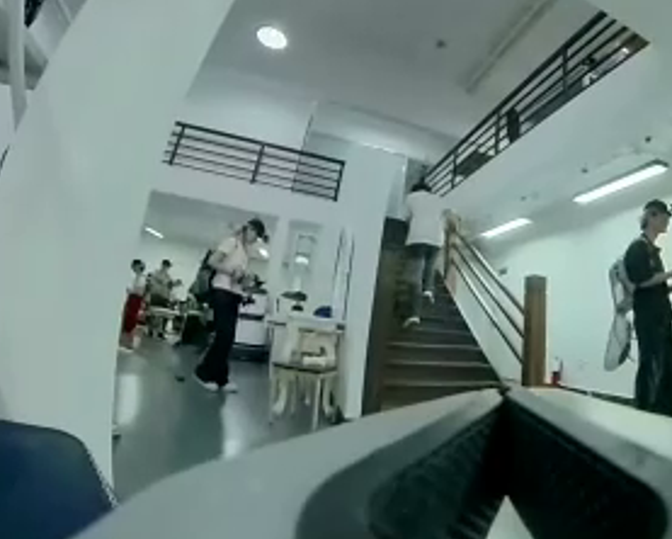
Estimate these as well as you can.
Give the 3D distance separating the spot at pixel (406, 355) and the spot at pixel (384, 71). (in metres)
about 5.184 metres
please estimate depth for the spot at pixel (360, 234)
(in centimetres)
about 297.8 centimetres
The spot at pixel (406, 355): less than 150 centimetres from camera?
no
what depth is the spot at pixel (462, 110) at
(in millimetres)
about 6351 millimetres
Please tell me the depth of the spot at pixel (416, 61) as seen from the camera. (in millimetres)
about 5681 millimetres
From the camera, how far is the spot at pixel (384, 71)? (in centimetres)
about 609.3 centimetres
